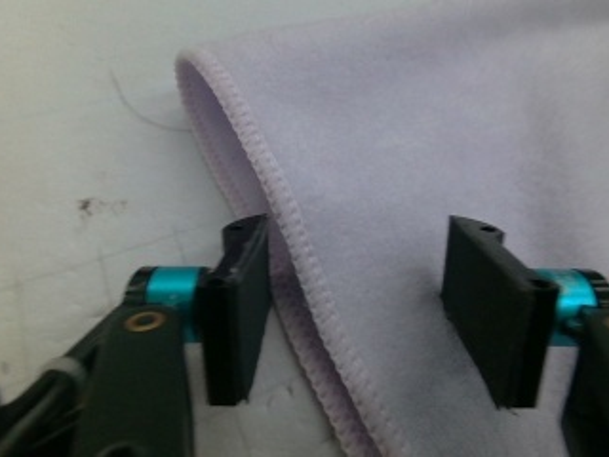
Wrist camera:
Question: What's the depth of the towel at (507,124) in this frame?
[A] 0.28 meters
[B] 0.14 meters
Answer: [B]

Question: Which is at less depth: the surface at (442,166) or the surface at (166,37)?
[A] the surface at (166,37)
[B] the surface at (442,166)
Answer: [B]

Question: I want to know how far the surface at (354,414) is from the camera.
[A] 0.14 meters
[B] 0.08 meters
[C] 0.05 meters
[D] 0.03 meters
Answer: [B]

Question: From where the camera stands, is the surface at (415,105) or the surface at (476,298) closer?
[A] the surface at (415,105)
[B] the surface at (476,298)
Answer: [B]

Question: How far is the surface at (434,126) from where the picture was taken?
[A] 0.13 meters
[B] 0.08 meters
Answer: [A]

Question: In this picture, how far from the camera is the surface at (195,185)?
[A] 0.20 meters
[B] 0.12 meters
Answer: [B]

